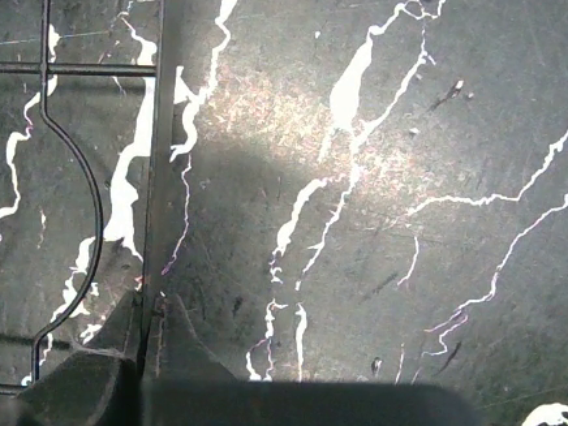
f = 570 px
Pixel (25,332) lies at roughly 17.2 cm from the camera.
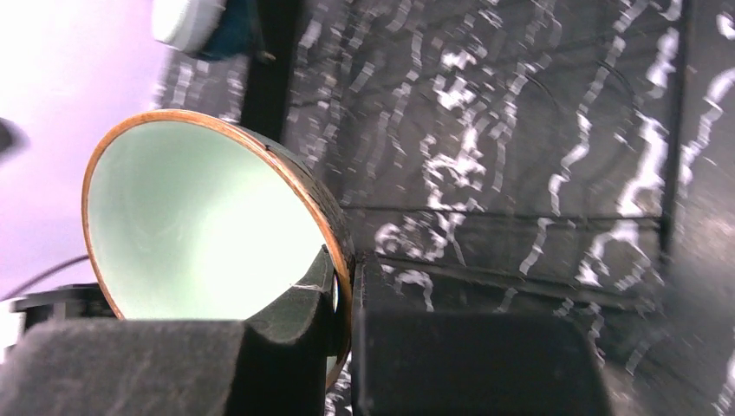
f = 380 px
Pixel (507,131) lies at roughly 23.5 cm from the camera.
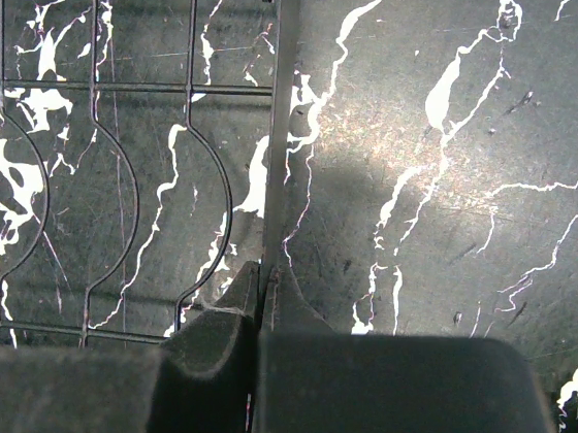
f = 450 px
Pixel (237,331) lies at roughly 8.8 cm from the camera.
